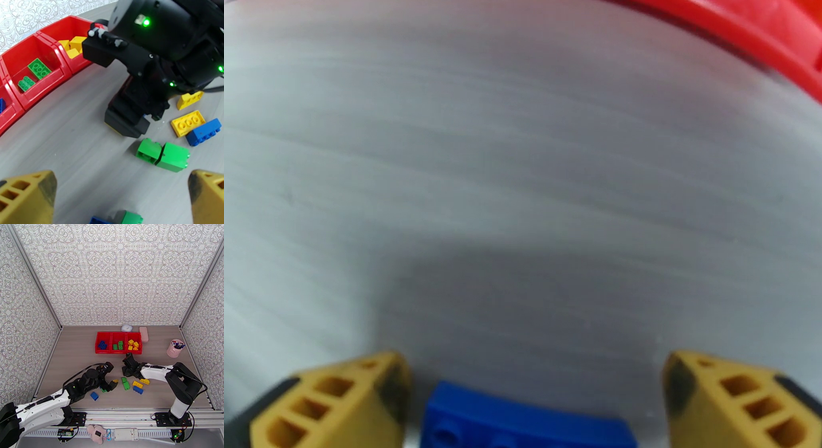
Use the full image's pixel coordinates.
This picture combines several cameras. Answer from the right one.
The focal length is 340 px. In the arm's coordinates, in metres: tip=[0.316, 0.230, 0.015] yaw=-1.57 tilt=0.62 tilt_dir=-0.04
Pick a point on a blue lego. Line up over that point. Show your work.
Blue lego: pixel (526, 423)
Going straight down, the gripper lands at: (547, 367)
Gap right in the image ~ -0.007 m
Gap up in the image ~ -0.014 m
Image right, in the arm's axes = (cos(yaw), sin(yaw)) = (cos(-1.57), sin(-1.57)) = (0.001, -1.000)
Image up, in the arm's axes = (-sin(yaw), cos(yaw)) = (1.000, 0.001)
Move = gap right * image right + gap up * image up = -0.007 * (0.001, -1.000) + (-0.014) * (1.000, 0.001) = (-0.014, 0.007) m
Goal = tip + move = (0.316, 0.230) + (-0.014, 0.007) = (0.302, 0.237) m
Distance to move = sqrt((-0.014)**2 + 0.007**2) = 0.016 m
Already lined up (within 0.02 m)? 0.016 < 0.02, so yes
